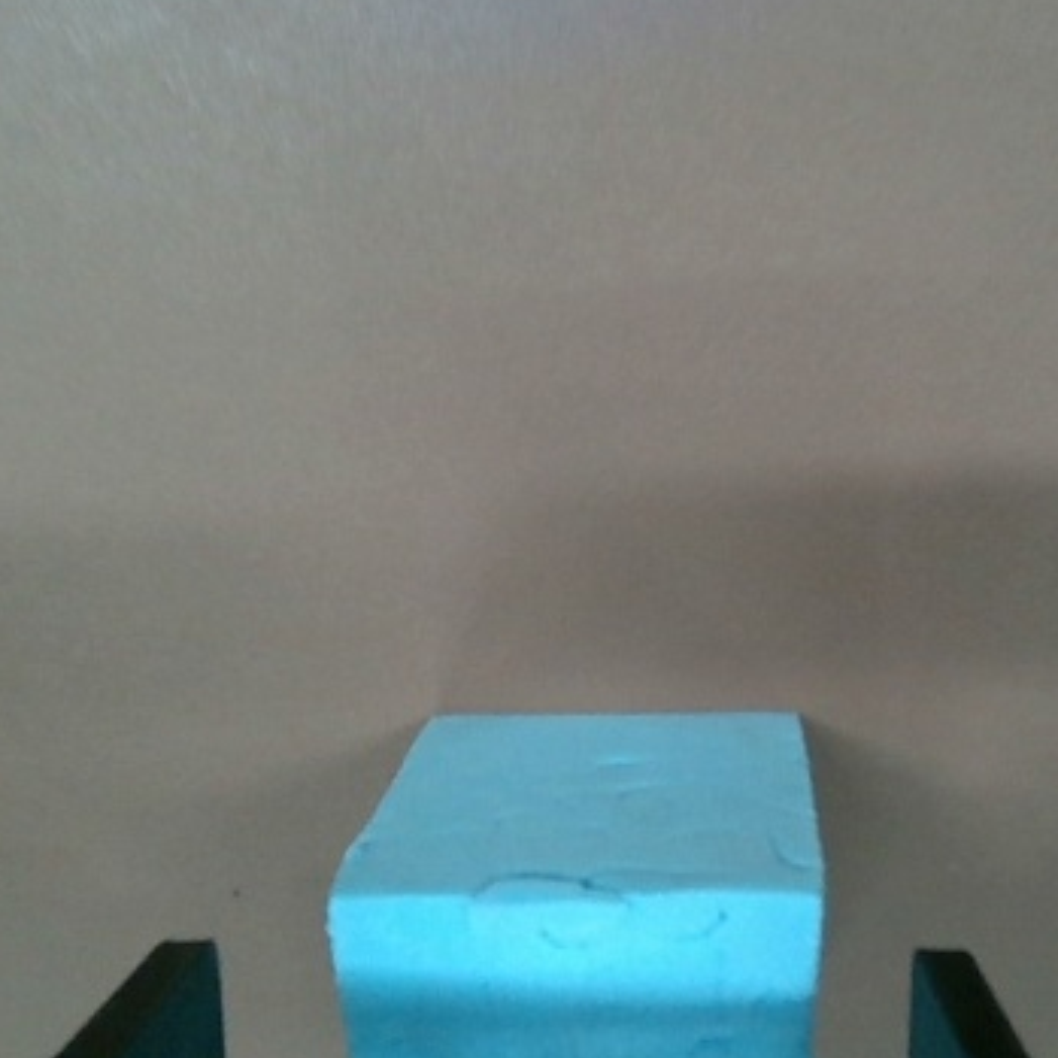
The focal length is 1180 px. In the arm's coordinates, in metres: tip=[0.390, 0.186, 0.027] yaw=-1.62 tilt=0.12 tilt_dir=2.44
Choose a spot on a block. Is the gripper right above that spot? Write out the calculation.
Block: at (574, 904)
Where the gripper would land: (576, 974)
Error right in the image ≈ 0.004 m
Error up in the image ≈ 0.025 m
Image right, in the arm's axes = (cos(yaw), sin(yaw)) = (cos(-1.62), sin(-1.62)) = (-0.049, -0.999)
Image up, in the arm's axes = (-sin(yaw), cos(yaw)) = (0.999, -0.049)
Move = error right · image right + error up · image up = 0.004 · (-0.049, -0.999) + 0.025 · (0.999, -0.049) = (0.025, -0.005) m
Goal = tip + move = (0.390, 0.186) + (0.025, -0.005) = (0.415, 0.181) m
Length of the move = √(0.025² + (-0.005)²) = 0.025 m
Lined up (within 0.02 m)? 0.025 ≥ 0.02, so no
